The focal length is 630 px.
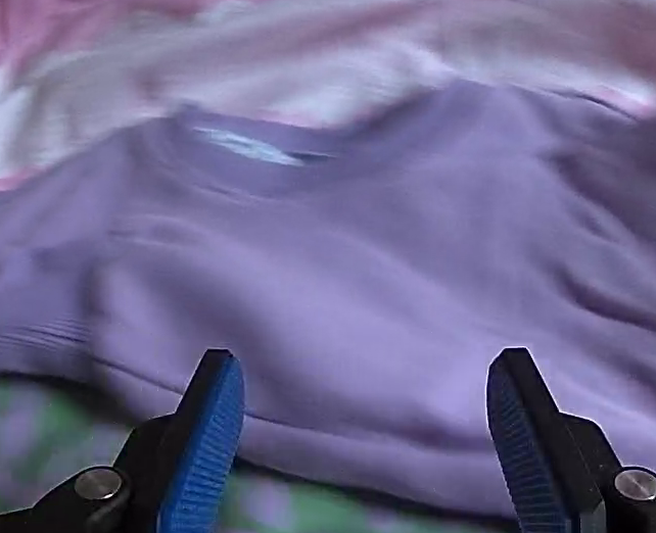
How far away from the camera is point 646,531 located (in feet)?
0.22

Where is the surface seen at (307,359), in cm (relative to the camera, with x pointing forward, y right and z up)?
(18.7, -0.6, -2.8)

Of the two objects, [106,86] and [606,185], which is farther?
[106,86]

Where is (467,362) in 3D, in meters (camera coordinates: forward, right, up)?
(0.197, 0.044, -0.031)

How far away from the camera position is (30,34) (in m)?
0.44

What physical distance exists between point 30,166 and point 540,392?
0.32 m

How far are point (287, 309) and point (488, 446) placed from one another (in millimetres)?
75

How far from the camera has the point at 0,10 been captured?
0.45 meters

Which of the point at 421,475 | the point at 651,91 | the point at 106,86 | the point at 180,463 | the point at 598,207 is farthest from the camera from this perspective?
the point at 106,86

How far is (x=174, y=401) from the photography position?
0.601ft

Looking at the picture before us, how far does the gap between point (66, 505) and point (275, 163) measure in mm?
209

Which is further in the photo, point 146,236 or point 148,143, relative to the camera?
point 148,143

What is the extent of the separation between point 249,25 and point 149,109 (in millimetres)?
71

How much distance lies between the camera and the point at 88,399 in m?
0.20

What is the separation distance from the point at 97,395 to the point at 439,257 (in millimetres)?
129

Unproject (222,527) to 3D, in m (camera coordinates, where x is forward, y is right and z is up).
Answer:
(0.164, -0.030, -0.073)

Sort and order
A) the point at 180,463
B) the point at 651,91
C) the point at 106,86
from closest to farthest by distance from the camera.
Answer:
1. the point at 180,463
2. the point at 651,91
3. the point at 106,86

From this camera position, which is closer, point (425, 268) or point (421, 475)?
point (421, 475)

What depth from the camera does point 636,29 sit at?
0.27 meters

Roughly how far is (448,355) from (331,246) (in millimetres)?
62

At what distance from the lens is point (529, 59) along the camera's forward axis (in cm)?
29.1

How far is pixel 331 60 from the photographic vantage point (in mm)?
319

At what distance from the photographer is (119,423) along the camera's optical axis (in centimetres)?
19.2
